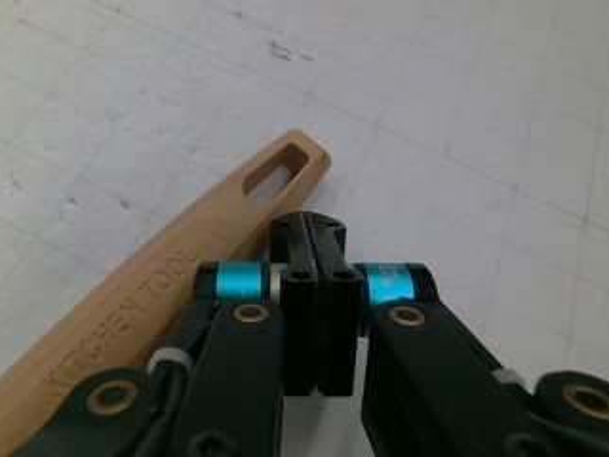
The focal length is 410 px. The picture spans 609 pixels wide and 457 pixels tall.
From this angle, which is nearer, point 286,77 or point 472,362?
point 472,362

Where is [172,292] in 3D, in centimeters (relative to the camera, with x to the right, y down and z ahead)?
(-2.7, 1.3, 8.3)

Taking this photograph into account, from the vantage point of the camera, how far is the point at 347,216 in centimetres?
12.2

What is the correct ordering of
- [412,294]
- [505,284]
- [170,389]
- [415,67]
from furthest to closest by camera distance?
[415,67] → [505,284] → [412,294] → [170,389]

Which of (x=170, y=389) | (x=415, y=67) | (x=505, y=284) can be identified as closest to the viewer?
(x=170, y=389)

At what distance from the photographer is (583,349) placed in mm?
121

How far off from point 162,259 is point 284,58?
0.09 meters

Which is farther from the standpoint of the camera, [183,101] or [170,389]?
[183,101]

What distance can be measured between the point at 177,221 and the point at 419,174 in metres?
0.08

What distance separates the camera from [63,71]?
0.396 feet

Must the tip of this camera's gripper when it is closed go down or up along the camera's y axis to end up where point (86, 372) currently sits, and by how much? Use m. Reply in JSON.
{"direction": "down", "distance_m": 0.019}

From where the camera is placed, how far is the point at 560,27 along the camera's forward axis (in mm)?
171

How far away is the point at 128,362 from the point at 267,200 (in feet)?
0.16

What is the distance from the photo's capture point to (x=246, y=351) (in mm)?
60

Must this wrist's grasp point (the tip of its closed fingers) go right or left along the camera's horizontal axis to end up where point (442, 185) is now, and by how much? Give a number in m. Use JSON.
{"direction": "right", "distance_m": 0.044}

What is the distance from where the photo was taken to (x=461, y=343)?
0.06m

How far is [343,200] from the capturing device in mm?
123

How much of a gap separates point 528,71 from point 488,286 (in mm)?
87

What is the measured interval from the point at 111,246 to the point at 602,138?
0.542 ft

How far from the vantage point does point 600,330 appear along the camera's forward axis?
0.12m

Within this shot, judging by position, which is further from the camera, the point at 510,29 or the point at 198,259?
the point at 510,29

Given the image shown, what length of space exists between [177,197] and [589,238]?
12.6 cm

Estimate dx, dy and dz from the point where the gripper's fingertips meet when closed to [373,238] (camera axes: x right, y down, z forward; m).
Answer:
(0.021, -0.004, 0.007)

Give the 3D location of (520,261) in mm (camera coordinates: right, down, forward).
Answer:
(63, 10, 128)

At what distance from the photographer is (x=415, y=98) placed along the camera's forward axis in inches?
5.63

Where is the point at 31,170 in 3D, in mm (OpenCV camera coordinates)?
(-76, -16, 107)

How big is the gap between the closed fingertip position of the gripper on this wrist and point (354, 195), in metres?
0.03
